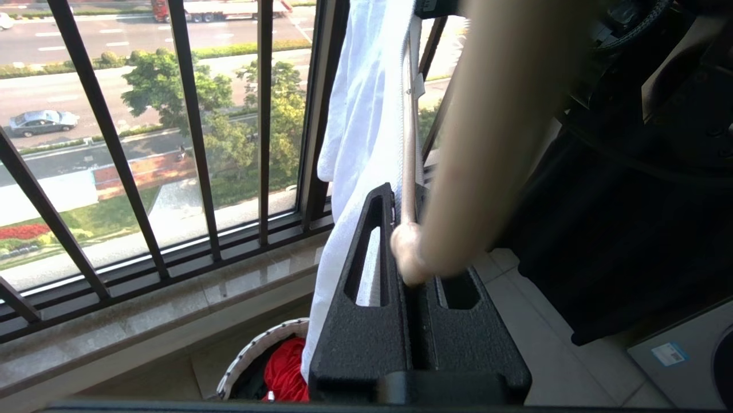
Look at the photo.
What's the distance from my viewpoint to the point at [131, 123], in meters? 0.543 m
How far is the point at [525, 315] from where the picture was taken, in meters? 1.216 m
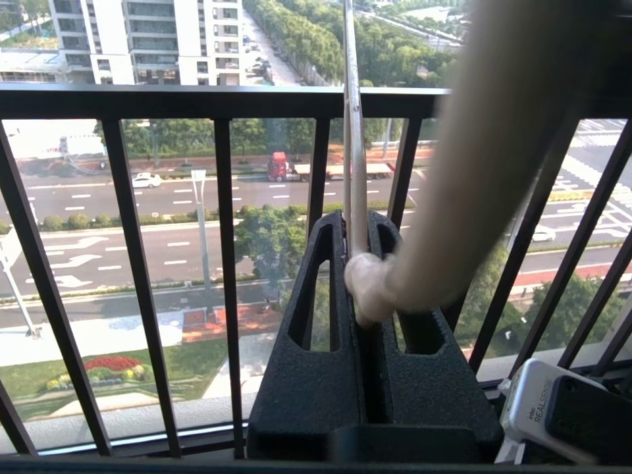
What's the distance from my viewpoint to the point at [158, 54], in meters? 0.474 m
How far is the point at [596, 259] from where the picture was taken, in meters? 0.793 m
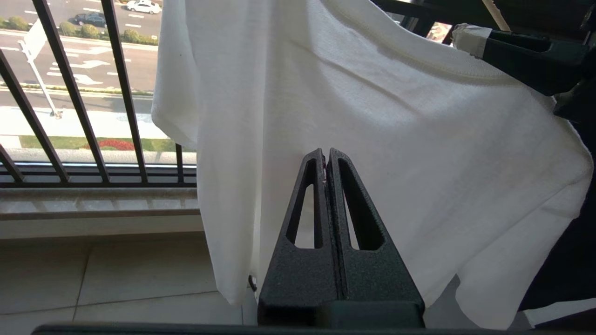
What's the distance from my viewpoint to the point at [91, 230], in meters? 1.002 m
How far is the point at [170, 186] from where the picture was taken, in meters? 1.027 m
